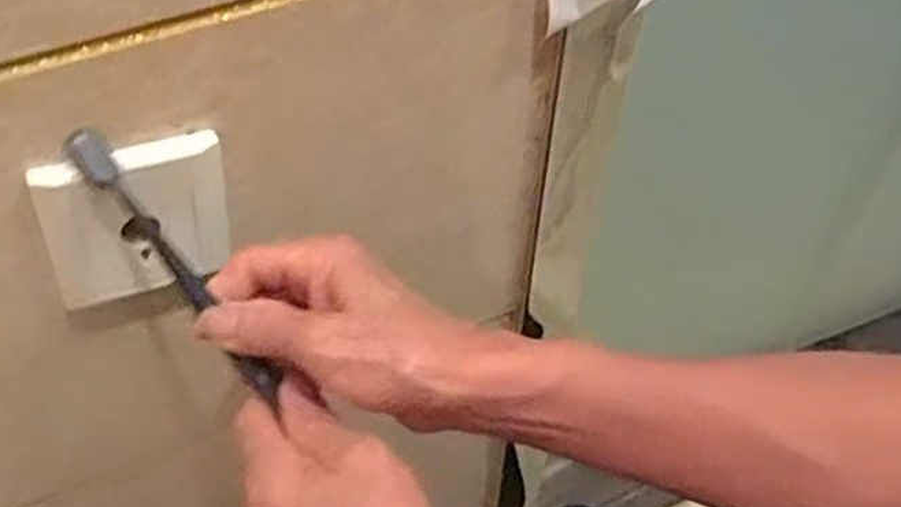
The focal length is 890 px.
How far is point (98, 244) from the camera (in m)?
0.400
